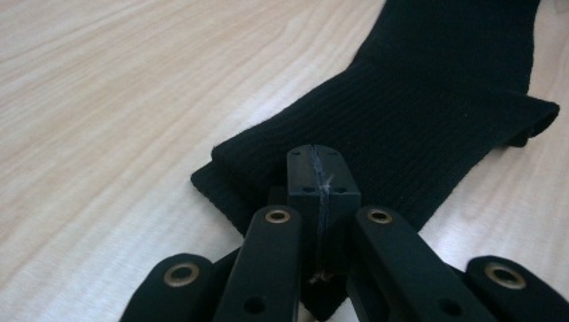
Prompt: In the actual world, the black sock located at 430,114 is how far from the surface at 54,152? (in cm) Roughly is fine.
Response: 17 cm

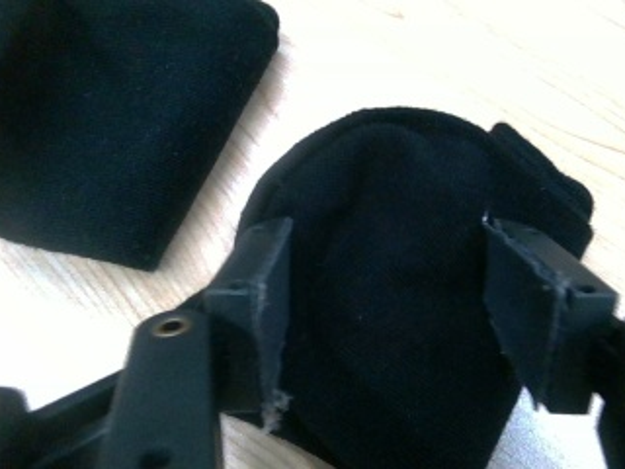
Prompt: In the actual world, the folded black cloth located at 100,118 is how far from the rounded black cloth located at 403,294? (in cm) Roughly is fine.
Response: 8 cm

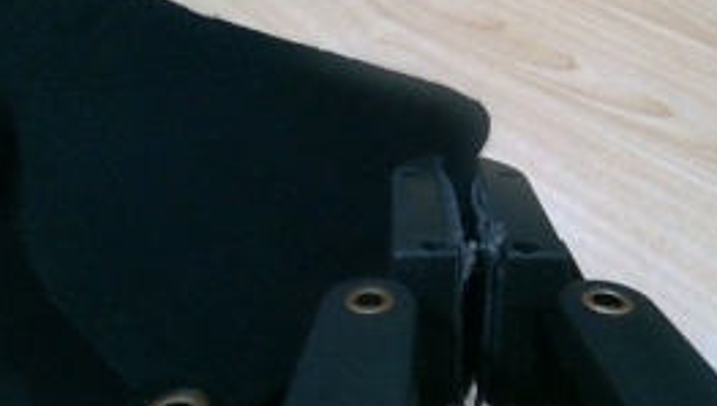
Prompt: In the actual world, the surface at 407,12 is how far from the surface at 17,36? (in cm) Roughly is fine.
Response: 19 cm

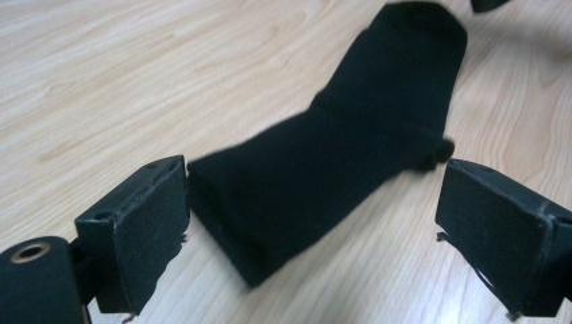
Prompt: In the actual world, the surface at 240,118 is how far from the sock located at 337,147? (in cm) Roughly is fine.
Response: 7 cm

